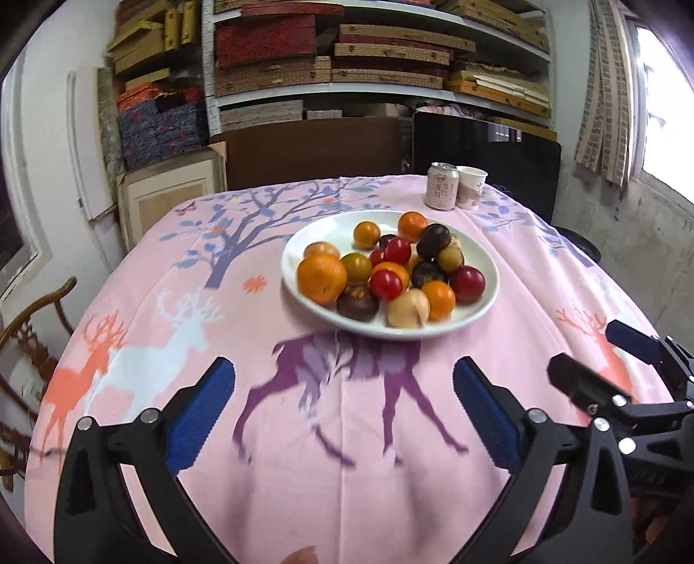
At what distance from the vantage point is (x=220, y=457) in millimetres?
155

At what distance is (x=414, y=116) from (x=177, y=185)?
3.739ft

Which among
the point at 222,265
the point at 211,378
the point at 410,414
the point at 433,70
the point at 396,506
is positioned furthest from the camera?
the point at 433,70

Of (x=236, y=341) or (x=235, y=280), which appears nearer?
(x=236, y=341)

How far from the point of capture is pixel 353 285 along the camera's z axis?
10.53 inches

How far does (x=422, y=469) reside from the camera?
5.95 inches

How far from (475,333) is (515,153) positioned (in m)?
1.336

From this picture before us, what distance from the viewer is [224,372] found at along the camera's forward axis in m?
0.103

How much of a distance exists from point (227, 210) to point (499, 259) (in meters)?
0.525

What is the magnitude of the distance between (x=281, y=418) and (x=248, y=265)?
23.0 centimetres

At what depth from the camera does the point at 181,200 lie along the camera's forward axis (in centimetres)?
105.9

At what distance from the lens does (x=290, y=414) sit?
19.1cm

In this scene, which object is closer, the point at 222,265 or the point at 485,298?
the point at 485,298

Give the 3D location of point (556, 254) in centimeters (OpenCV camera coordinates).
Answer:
(38.2, -5.8, 36.4)

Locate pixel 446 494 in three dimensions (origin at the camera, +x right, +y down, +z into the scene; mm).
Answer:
(71, 144, 132)

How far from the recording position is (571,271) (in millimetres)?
320

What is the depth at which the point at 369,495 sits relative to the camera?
0.138 meters

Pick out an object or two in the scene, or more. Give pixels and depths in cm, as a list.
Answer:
- pink cloth (347, 456): 16.4 cm
- white plate (488, 265): 29.4 cm
